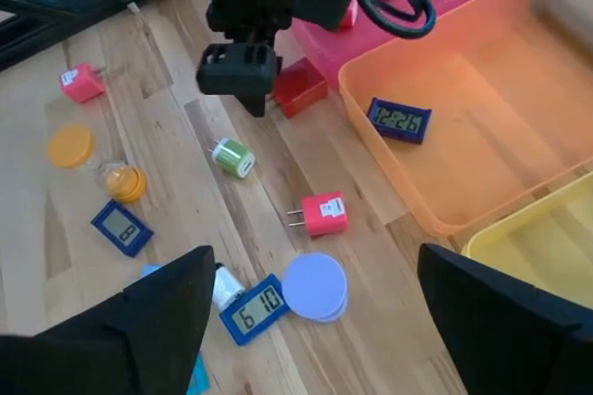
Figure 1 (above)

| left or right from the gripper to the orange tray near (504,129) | Right. |
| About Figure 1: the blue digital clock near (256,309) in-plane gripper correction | Left by 4 cm and down by 16 cm. |
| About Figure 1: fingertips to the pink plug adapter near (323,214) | 22 cm. |
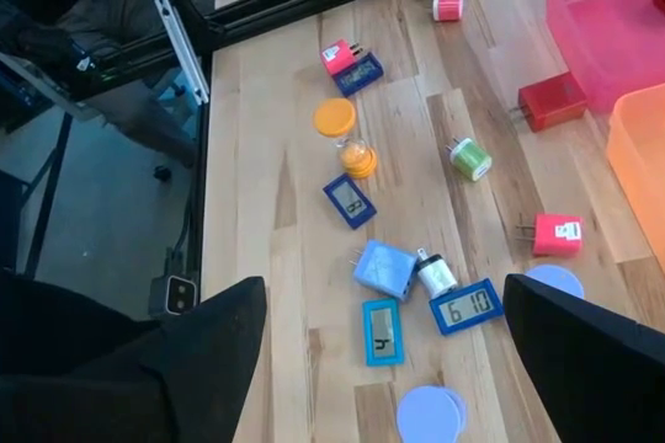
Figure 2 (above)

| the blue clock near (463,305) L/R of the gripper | Right. |
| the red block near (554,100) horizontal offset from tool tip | Right by 20 cm. |
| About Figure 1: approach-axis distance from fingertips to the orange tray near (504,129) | 26 cm. |
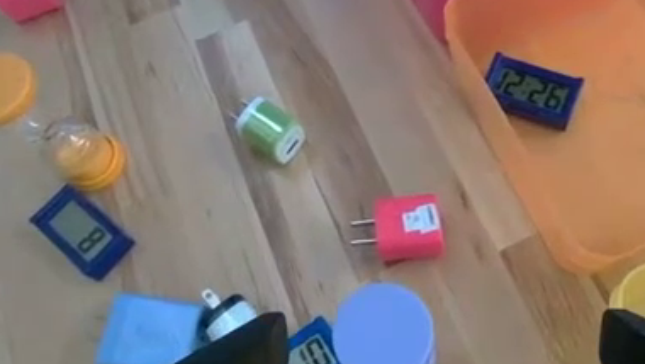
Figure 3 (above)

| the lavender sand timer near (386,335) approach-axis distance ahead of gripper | 11 cm. |
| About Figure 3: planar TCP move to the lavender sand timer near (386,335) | Left by 2 cm and down by 7 cm. |
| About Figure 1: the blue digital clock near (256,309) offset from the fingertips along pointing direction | 17 cm. |
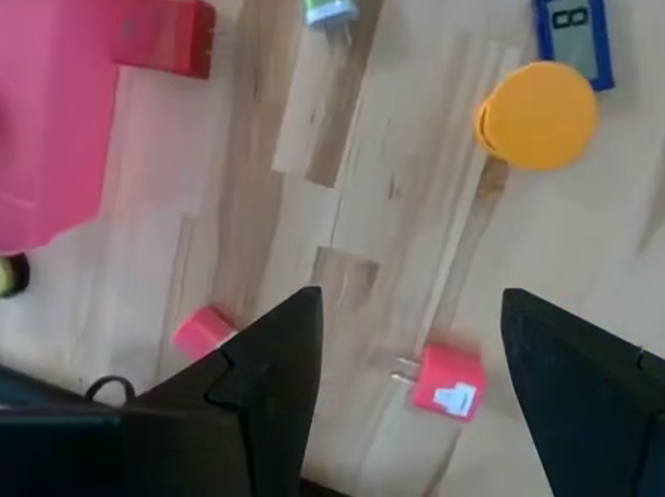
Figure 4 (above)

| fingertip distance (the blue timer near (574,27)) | 23 cm. |
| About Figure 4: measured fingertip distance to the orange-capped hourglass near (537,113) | 13 cm. |
